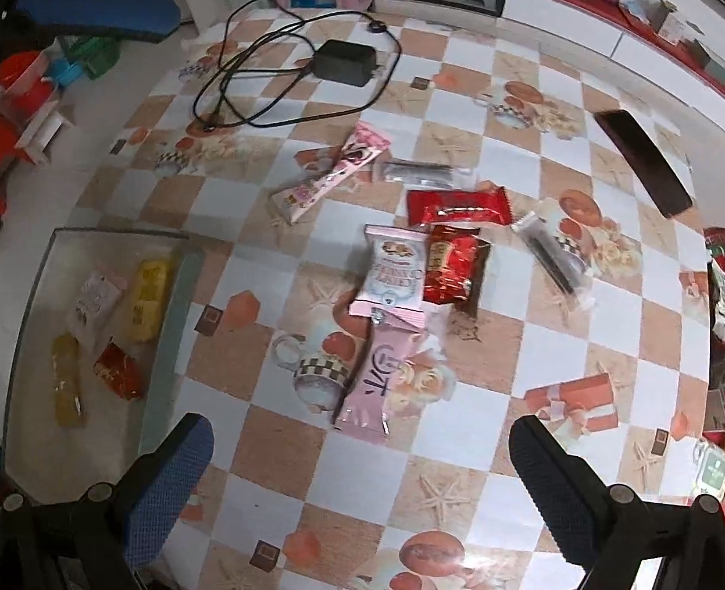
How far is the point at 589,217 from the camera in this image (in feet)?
0.898

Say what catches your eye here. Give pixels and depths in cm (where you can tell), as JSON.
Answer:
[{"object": "pale pink cookie pouch", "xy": [395, 270], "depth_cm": 24.7}, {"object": "long pink packet", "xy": [373, 381], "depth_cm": 22.8}, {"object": "glass tray", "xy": [164, 346]}, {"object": "yellow packet", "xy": [147, 295], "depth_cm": 25.0}, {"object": "checked tabletop", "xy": [472, 498], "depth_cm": 21.2}, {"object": "dark red pouch", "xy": [452, 265], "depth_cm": 23.8}]

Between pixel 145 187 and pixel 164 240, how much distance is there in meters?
0.084

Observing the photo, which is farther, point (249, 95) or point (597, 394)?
point (249, 95)

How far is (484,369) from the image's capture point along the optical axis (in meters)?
0.239

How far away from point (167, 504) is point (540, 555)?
0.264 m

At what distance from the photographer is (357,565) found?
7.82 inches

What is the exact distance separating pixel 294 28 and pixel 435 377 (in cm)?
43.7

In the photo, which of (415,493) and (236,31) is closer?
(415,493)

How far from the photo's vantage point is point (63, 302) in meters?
0.263

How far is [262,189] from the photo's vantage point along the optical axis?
291 millimetres

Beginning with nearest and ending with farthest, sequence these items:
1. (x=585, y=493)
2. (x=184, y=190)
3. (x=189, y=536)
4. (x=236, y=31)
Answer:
(x=585, y=493) < (x=189, y=536) < (x=184, y=190) < (x=236, y=31)

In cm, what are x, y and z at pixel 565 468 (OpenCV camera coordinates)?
(4.8, 4.0, 6.8)

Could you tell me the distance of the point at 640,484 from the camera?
0.201 m

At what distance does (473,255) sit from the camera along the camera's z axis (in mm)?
243

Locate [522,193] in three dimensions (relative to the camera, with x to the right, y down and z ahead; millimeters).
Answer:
(138, -89, 281)

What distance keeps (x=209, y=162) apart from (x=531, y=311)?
311 mm

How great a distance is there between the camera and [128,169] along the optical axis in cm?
31.2
